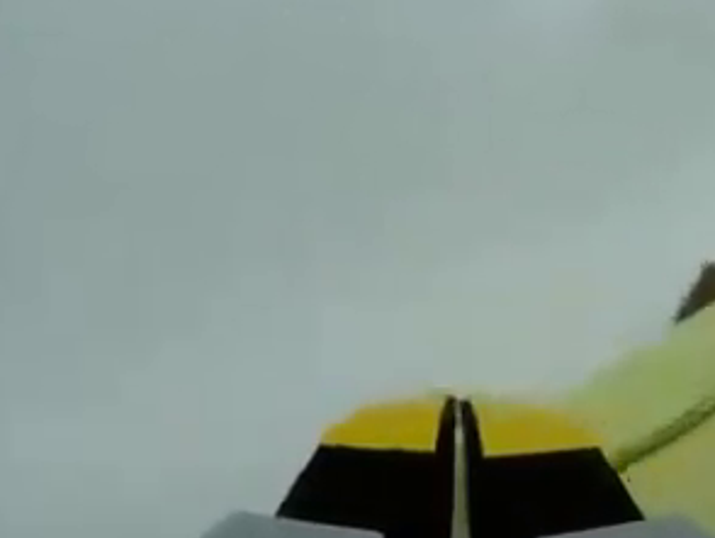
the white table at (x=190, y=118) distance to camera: 22 centimetres
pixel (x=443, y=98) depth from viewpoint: 24 centimetres
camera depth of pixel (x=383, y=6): 28 centimetres
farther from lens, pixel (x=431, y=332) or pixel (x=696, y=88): pixel (x=696, y=88)
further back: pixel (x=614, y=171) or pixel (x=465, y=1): pixel (x=465, y=1)
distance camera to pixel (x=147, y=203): 19 centimetres
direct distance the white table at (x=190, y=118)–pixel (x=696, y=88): 30 centimetres
